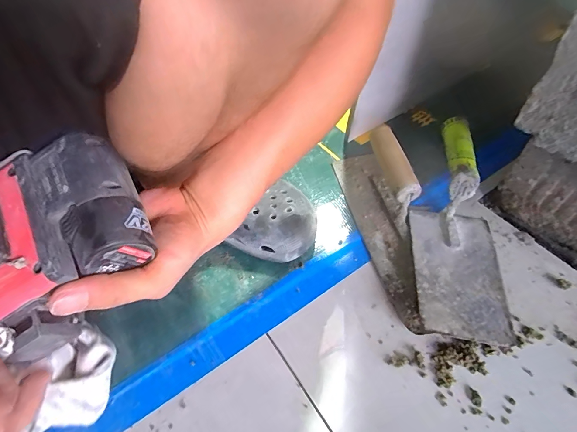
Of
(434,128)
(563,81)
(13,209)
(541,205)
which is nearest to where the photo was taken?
(13,209)

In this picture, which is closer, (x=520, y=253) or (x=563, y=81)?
(x=563, y=81)

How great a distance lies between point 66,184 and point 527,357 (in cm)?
42.4

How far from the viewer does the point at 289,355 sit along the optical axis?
0.35 metres

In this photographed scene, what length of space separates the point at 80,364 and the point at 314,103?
0.942 ft

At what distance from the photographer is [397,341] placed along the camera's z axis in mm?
356

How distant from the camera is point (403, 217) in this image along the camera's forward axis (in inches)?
17.05

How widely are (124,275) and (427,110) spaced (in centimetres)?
53.5

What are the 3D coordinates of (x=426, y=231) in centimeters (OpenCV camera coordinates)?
(17.0, 2.0, 42.8)

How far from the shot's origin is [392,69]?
49.3cm

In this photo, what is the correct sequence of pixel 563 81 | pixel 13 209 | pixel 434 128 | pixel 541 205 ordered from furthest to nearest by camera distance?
pixel 434 128
pixel 541 205
pixel 563 81
pixel 13 209

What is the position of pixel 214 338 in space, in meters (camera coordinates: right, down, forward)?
(-0.081, 0.134, 0.371)

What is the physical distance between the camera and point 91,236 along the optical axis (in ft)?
0.66

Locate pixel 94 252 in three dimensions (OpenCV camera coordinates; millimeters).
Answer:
(-114, 21, 199)

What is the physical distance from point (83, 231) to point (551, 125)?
1.382 feet

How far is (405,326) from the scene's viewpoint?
14.28 inches

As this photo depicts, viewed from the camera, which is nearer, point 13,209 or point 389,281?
point 13,209

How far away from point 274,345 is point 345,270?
121mm

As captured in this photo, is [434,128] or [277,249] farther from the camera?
[434,128]

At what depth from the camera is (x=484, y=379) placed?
32.9 centimetres

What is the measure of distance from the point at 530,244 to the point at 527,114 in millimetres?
159

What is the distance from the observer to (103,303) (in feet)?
0.69

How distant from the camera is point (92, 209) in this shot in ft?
0.68
